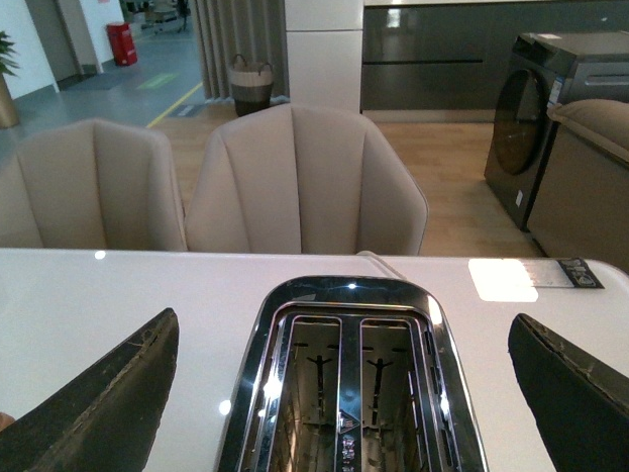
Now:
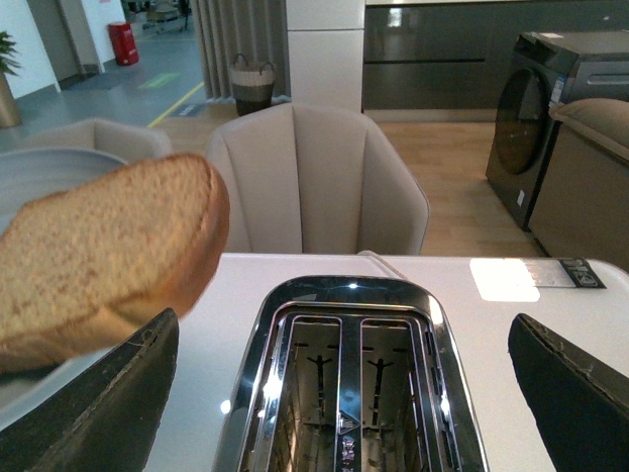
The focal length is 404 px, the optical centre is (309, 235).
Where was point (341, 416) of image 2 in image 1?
[341, 416]
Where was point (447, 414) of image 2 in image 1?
[447, 414]
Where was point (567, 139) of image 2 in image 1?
[566, 140]
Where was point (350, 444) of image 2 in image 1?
[351, 443]
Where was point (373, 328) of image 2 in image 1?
[372, 328]
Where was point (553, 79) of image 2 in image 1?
[551, 80]
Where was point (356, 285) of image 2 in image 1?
[356, 285]
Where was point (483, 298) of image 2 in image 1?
[482, 298]
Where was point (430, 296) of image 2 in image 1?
[429, 296]
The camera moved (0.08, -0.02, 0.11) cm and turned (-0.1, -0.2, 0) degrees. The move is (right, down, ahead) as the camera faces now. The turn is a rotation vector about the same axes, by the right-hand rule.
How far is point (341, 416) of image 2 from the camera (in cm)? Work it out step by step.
In image 1: (341, 416)
Lens distortion: small
With the camera's turn undone = (341, 416) rotated by (0.1, 0.2, 0) degrees = (342, 415)
Shift in x = 342 - 341 = 1 px, too small to triangulate
Estimated depth: about 23.5 cm
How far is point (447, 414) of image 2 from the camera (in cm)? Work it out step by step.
In image 1: (447, 414)
Lens distortion: small
With the camera's turn undone = (447, 414) rotated by (0.1, 0.2, 0) degrees = (448, 413)
Shift in x = 448 - 447 = 1 px, too small to triangulate
Estimated depth: about 23.7 cm
